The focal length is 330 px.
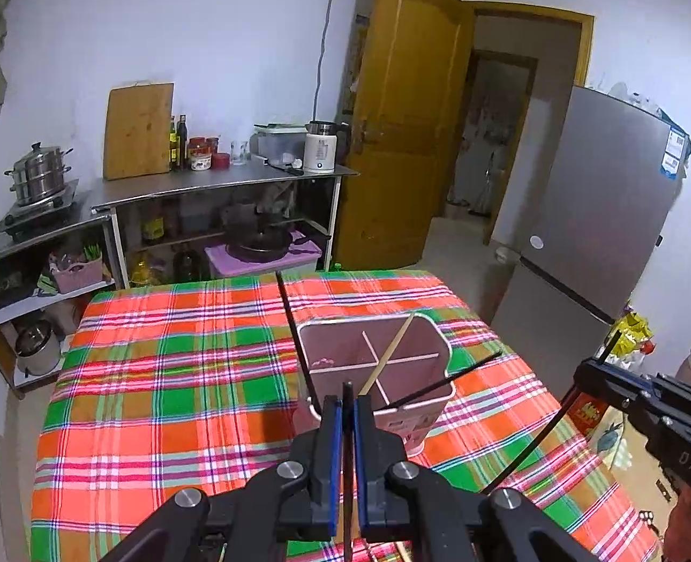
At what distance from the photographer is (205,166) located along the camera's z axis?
1.369 meters

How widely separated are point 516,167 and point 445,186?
0.860m

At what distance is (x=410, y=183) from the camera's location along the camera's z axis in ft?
6.424

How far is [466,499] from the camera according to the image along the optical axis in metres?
0.063

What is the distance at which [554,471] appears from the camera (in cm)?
32.5

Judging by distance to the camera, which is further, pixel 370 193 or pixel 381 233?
pixel 381 233

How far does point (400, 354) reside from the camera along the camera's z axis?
1.212 feet

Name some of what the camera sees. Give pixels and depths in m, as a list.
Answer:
- plaid tablecloth (166, 373): 0.387 m
- pink divided utensil holder (370, 362): 0.309 m

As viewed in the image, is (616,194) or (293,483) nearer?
(293,483)

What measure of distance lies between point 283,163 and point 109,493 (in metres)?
1.511

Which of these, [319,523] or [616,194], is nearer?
[319,523]

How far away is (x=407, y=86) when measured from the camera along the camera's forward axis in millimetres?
1560

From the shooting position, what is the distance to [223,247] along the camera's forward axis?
155.9 centimetres

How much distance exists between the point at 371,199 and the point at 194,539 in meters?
1.857

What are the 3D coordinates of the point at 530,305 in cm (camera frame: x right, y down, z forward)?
(76.1, 8.2, 120.2)

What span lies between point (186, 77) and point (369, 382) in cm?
160.8

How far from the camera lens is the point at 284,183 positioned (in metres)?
1.637

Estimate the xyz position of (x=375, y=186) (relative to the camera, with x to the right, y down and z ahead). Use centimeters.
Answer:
(16.6, -53.3, 178.8)
